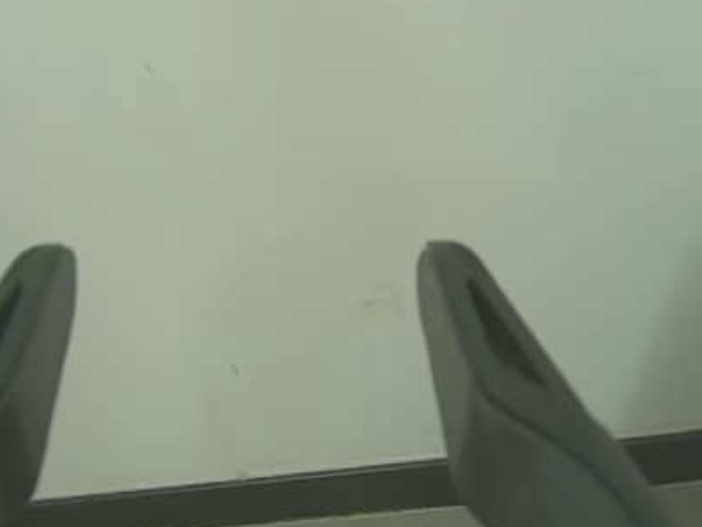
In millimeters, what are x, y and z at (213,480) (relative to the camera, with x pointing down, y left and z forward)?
(195, 125, 783)

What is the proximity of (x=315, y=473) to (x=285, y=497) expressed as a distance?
3.9 cm

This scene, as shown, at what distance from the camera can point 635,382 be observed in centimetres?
68.6

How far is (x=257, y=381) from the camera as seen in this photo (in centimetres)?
71.7

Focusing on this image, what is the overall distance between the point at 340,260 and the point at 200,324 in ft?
0.425

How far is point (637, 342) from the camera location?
2.182 ft

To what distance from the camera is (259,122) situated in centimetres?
59.4

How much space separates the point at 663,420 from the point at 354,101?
35.5cm

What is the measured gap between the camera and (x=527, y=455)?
0.269 feet

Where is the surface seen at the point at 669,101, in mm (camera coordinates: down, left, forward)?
(-103, -200, 567)

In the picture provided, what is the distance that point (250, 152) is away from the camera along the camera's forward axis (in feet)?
1.996

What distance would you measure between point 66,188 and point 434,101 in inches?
10.84

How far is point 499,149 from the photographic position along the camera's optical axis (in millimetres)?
593

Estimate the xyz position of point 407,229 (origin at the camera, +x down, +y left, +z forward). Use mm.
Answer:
(-25, -40, 628)

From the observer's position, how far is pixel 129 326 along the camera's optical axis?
696mm

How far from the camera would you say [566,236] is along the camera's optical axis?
624 mm
